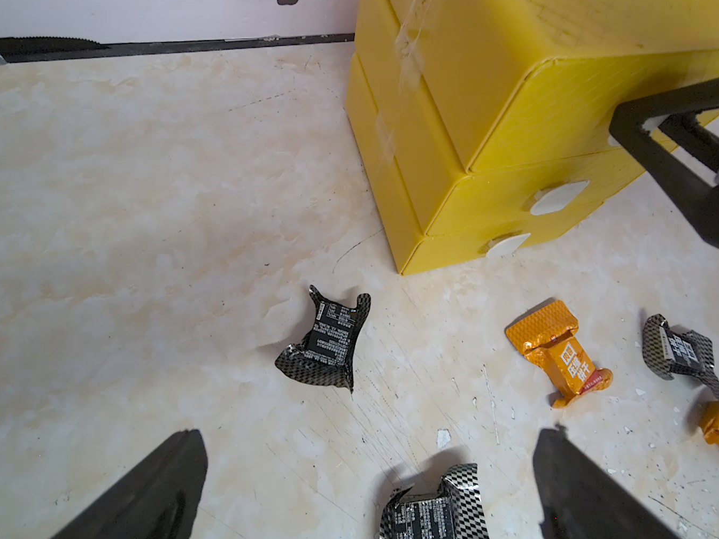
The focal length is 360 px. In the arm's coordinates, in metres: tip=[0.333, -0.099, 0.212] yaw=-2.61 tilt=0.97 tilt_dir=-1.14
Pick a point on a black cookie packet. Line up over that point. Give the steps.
Black cookie packet: pixel (316, 361)
Spot straight below the gripper: (321, 454)
Offset right in the picture ≈ -0.008 m
Offset up in the picture ≈ 0.061 m
Picture right, in the arm's axes = (cos(yaw), sin(yaw)) = (cos(-2.61), sin(-2.61)) = (-0.862, -0.507)
Picture up, in the arm's axes = (-sin(yaw), cos(yaw)) = (0.507, -0.862)
Move = offset right × picture right + offset up × picture up = -0.008 × (-0.862, -0.507) + 0.061 × (0.507, -0.862) = (0.038, -0.049) m
New position = tip + move = (0.333, -0.099) + (0.038, -0.049) = (0.371, -0.148) m
Distance to move = √(0.038² + (-0.049)²) = 0.062 m
Already lined up (within 0.02 m)? 0.062 ≥ 0.02, so no
